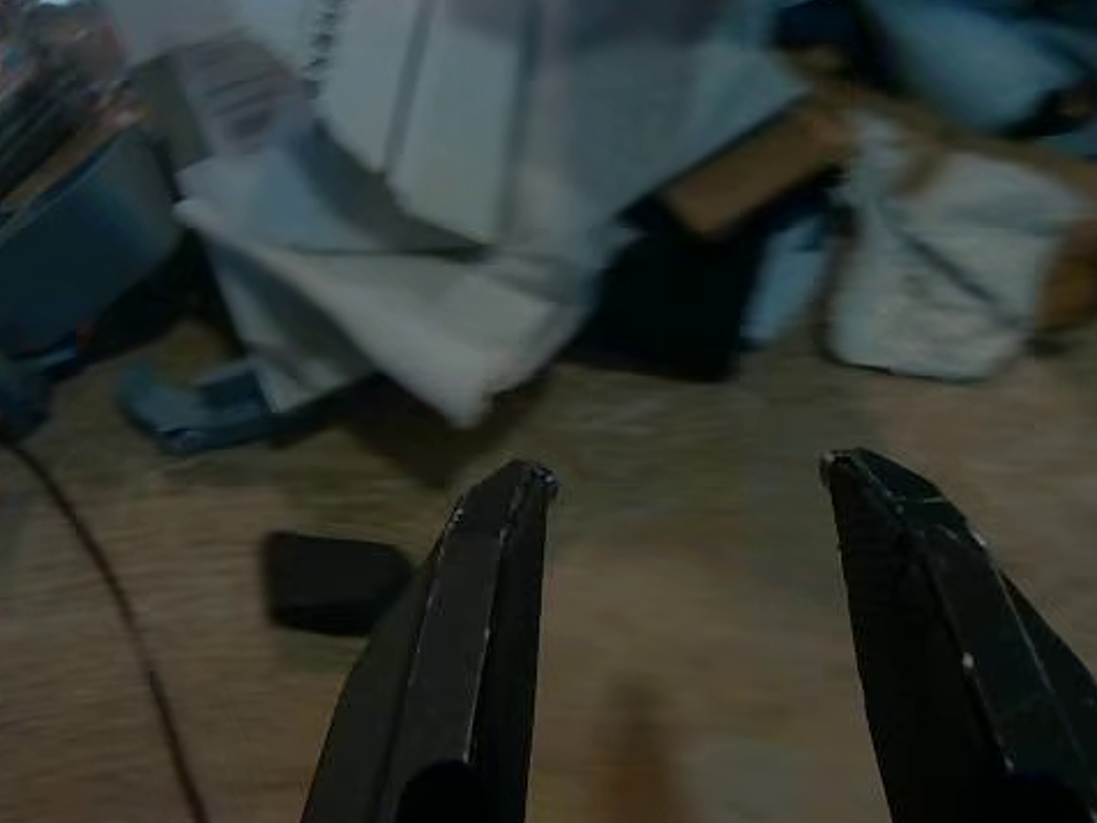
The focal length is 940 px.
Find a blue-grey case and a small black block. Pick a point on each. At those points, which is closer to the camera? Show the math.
Blue-grey case: at (17, 261), depth ~ 23.9 cm
Small black block: at (335, 575), depth ~ 20.4 cm
Comparison: 20.4 < 23.9
Answer: small black block
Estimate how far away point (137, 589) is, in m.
0.221
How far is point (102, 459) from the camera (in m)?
0.246
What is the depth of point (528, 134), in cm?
24.0
